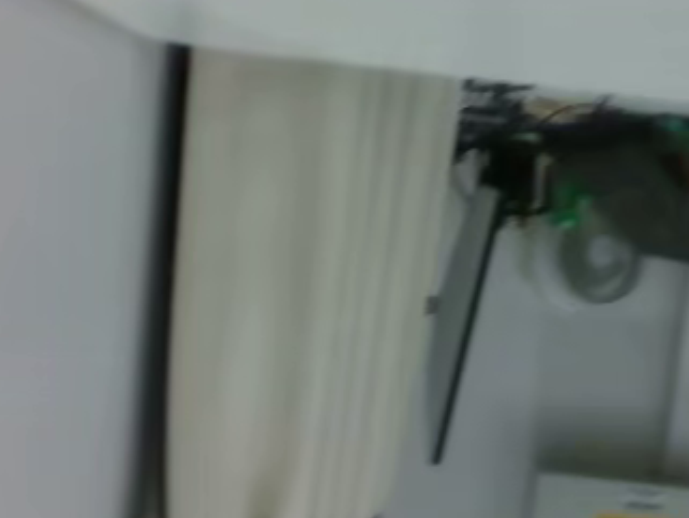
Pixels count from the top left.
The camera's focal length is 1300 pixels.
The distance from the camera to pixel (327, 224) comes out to 89.7 cm.
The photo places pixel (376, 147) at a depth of 90.1 cm.
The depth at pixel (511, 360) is 360.9 cm.
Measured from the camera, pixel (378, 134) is 90.0 cm away.
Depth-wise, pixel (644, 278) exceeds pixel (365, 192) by 260.8 cm.
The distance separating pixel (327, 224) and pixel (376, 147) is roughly 6.4 cm.
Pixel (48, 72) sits 67.0 cm from the camera.
